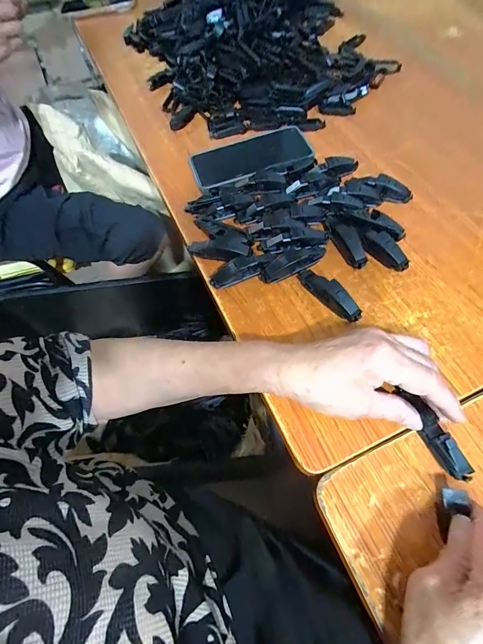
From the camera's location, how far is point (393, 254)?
1.238 ft

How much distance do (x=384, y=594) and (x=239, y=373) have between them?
190mm

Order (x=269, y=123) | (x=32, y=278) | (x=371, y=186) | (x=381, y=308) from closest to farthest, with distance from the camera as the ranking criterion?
(x=381, y=308)
(x=371, y=186)
(x=269, y=123)
(x=32, y=278)

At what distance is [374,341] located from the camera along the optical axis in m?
0.263

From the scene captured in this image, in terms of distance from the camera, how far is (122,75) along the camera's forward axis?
0.691 meters

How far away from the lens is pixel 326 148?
503 millimetres

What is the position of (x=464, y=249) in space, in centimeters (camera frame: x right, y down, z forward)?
(25.5, -8.2, 39.4)

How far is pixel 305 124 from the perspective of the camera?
52.7 cm

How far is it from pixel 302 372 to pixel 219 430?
0.558 metres

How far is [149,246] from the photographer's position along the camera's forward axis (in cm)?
66.3

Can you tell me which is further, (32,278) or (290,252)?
(32,278)

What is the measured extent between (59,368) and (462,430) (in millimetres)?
344

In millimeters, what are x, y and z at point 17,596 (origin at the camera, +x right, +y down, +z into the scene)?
(-104, 127, 160)

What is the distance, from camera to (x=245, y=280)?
38.8 cm

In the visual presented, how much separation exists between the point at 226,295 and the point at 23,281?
0.620m

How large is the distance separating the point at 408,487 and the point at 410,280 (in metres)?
0.210

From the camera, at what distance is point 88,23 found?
79.8 cm

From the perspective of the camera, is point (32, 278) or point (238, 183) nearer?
point (238, 183)

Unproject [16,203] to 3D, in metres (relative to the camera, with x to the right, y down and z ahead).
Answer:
(-0.403, -0.213, 0.616)

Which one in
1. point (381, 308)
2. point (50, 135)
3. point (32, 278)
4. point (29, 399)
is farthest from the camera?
point (32, 278)

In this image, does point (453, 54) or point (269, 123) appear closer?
point (269, 123)

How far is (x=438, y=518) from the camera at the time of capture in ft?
0.876

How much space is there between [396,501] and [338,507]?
4.6cm
